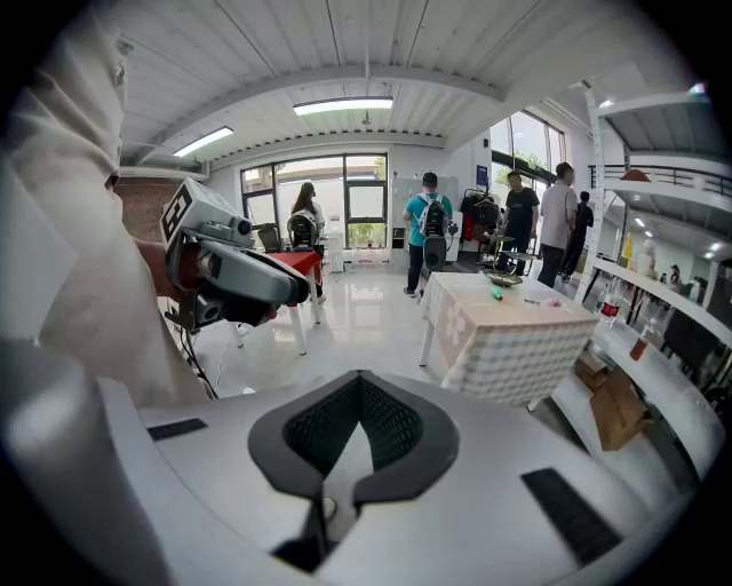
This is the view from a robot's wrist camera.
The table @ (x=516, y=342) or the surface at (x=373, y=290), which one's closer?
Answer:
table @ (x=516, y=342)
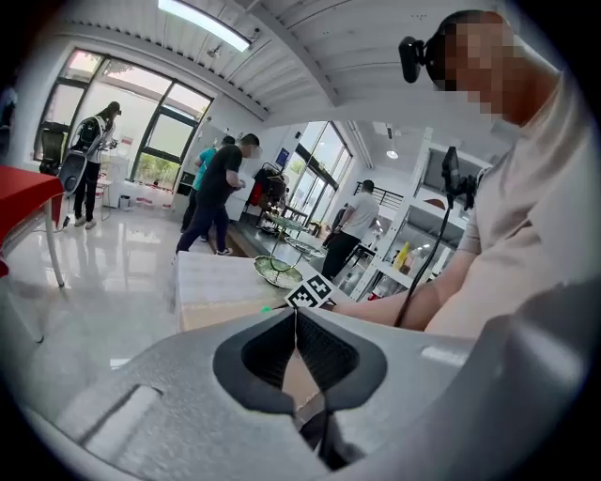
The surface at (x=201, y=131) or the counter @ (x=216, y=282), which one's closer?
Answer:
counter @ (x=216, y=282)
